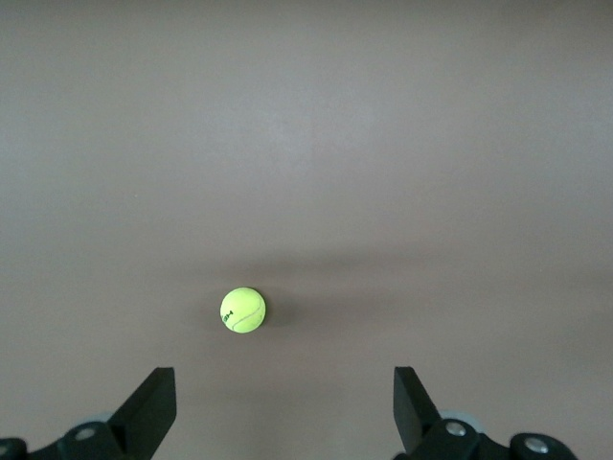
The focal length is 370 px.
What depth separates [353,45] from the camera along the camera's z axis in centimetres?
53.6

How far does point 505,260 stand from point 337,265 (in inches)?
10.49

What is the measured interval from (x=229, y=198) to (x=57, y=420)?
0.474 m

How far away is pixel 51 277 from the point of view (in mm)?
581

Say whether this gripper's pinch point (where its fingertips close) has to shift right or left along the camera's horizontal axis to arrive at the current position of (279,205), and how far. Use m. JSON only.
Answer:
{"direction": "left", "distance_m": 0.036}

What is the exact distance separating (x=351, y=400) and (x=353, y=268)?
0.224 m

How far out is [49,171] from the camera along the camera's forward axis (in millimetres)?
558

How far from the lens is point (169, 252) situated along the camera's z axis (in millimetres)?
578

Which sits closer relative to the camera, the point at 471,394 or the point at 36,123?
the point at 36,123

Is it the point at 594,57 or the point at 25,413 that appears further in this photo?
the point at 25,413

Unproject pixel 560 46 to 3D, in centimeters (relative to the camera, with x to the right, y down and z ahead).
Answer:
(36.9, -27.5, 54.0)

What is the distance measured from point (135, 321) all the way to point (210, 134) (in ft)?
1.049

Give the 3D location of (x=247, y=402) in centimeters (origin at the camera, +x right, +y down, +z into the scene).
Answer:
(-10.3, 28.1, 61.6)

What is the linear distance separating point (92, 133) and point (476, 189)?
588 millimetres

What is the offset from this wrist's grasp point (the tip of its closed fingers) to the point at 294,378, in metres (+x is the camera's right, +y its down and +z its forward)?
(-0.014, 0.175, 0.446)

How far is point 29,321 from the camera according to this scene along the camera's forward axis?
0.591m

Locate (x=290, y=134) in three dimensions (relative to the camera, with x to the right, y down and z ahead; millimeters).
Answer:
(-28, -148, 554)

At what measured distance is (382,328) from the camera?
599 millimetres

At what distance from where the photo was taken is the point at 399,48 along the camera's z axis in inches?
21.17

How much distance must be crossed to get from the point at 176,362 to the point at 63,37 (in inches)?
20.35

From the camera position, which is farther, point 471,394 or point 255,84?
point 471,394

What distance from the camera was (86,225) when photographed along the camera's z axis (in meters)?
0.570

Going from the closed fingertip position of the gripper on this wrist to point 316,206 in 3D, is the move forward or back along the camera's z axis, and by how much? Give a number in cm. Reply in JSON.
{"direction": "forward", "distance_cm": 40.6}

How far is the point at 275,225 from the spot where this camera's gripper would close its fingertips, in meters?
0.419

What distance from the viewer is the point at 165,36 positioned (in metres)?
0.532
